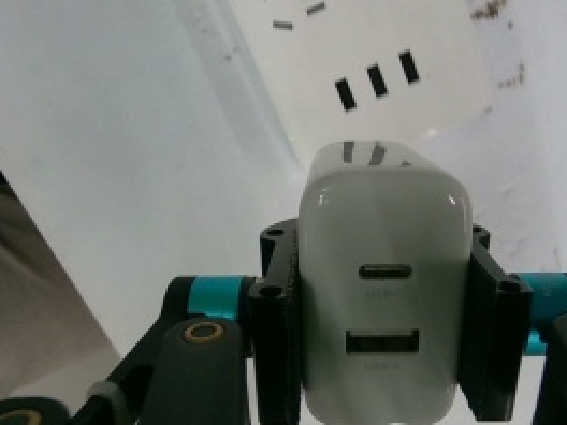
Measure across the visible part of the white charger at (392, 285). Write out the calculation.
Real size ~ 3.2 cm
Edge pixels: (301, 285), (464, 285)
Size in the image = 464 - 301 = 163 px
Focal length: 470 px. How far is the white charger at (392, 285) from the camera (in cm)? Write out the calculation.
Depth = focal length * real size / size in the image = 470 * 3.2 / 163 = 9.2 cm
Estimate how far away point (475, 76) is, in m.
0.191
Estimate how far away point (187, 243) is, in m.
0.235
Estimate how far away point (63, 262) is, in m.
0.233
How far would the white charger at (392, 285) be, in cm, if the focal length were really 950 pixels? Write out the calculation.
Depth = focal length * real size / size in the image = 950 * 3.2 / 163 = 18.7 cm
